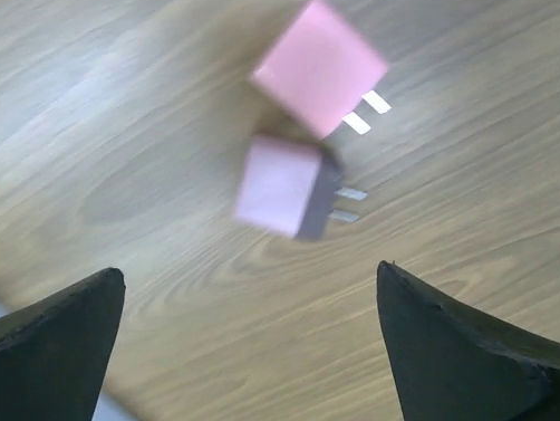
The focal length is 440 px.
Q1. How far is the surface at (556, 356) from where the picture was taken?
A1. The camera is 7.2 cm from the surface at (556, 356).

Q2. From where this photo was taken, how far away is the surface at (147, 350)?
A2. Maybe 27.4 cm.

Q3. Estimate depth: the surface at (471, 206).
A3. That's 24.6 cm.

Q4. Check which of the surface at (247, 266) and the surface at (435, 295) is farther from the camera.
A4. That's the surface at (247, 266).

